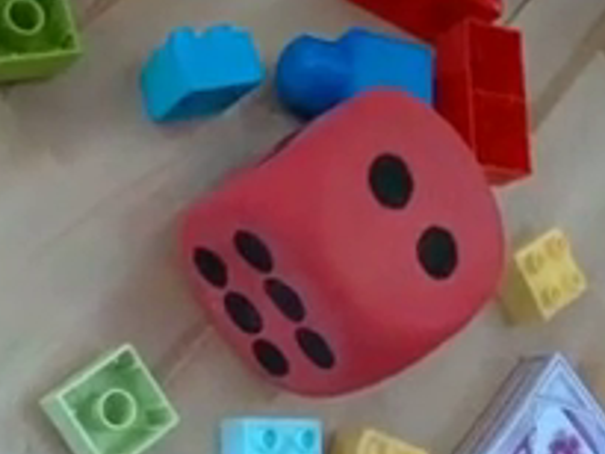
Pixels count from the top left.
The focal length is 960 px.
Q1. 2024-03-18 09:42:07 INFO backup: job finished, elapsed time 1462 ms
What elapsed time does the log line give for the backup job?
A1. The log line gives an elapsed time of 1462 ms.

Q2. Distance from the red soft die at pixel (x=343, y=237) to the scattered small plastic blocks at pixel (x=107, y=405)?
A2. 96 mm

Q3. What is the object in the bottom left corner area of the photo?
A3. A light green toy building block

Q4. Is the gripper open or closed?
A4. No gripper can be seen in the photo, so it's not possible to tell.

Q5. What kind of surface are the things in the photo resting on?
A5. They are resting on a light, wood-like surface.

